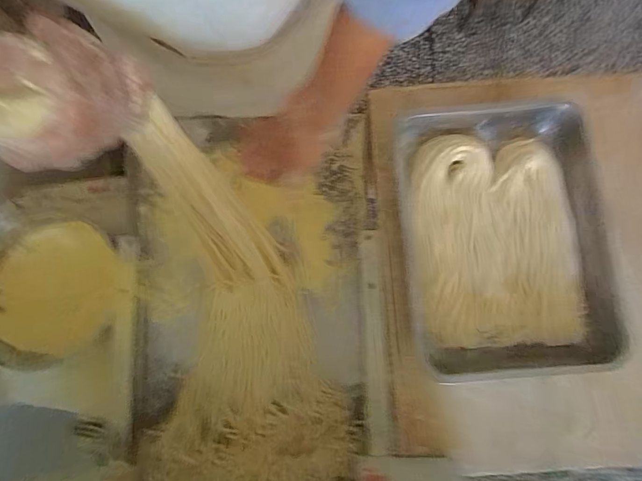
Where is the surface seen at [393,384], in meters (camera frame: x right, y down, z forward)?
(0.112, 0.221, 0.552)

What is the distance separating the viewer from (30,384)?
0.592 metres

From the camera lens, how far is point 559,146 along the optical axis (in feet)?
1.876

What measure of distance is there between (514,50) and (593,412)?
1274 millimetres

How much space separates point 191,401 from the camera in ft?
1.918

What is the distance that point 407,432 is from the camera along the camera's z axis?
544mm

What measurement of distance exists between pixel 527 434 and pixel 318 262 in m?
0.408

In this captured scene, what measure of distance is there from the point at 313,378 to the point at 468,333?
0.254 m

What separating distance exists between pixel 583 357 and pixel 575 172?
0.272 m

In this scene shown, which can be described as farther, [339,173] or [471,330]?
[339,173]

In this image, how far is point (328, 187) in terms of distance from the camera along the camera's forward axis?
629 millimetres

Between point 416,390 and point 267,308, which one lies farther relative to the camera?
point 267,308

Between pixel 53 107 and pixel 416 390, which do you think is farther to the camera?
pixel 416 390

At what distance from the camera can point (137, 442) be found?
543 millimetres

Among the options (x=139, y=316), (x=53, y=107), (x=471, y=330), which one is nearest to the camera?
(x=53, y=107)

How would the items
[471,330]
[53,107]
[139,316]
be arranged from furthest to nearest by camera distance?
1. [139,316]
2. [471,330]
3. [53,107]

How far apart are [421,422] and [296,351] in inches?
8.66

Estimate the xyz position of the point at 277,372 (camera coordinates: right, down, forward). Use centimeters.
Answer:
(-7.2, 21.8, 59.4)

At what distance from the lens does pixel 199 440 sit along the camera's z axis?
569mm

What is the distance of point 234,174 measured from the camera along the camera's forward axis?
609 mm

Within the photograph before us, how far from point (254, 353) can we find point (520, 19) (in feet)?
4.831

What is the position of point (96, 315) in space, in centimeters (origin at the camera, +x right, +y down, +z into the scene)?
(-41.4, 13.8, 66.3)

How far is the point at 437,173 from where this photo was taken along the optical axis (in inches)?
21.98
